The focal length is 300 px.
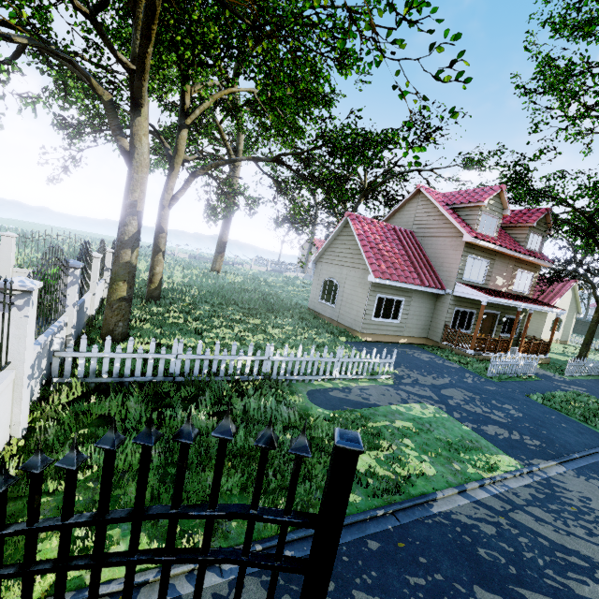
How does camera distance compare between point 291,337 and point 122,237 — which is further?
point 291,337

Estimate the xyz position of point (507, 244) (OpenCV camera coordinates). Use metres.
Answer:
(12.12, -3.19, 17.44)

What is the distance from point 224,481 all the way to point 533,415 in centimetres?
1044

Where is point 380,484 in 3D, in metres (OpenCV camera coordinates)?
(1.42, 3.24, 5.25)

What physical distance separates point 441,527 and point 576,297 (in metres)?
37.2

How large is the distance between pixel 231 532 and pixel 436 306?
53.7 feet

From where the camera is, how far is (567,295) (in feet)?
98.7

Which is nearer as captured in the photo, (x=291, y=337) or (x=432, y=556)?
(x=432, y=556)

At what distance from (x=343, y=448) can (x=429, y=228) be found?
19.6 metres

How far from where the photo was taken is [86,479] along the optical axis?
4.33 m

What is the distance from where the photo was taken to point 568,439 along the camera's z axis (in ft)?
28.7

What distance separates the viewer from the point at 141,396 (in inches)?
269

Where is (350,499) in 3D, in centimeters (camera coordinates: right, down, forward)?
(84, 329, 493)

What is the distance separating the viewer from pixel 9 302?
427cm

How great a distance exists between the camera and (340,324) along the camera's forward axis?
17.2 meters

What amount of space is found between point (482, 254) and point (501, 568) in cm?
1629

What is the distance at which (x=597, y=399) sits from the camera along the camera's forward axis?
13266 millimetres

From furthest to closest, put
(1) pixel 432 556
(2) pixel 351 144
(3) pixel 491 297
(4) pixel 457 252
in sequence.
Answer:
(4) pixel 457 252 → (3) pixel 491 297 → (2) pixel 351 144 → (1) pixel 432 556

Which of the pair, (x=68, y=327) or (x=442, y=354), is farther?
(x=442, y=354)

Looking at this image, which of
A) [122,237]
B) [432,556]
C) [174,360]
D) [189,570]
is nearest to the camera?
[189,570]

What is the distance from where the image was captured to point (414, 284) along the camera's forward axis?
15.8 metres

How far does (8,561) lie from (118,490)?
3.84 feet

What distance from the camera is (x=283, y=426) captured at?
6656mm
